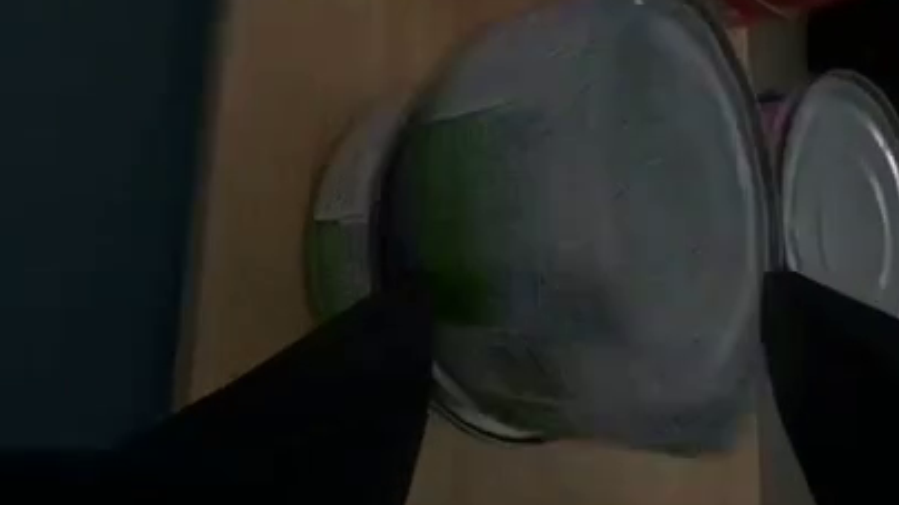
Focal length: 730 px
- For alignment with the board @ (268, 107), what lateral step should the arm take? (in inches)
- 2.6 inches to the left to line up with the board @ (268, 107).
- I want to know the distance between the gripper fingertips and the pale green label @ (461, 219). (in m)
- I estimate 0.024 metres.
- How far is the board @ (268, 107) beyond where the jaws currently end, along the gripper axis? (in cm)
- 5.5 centimetres.
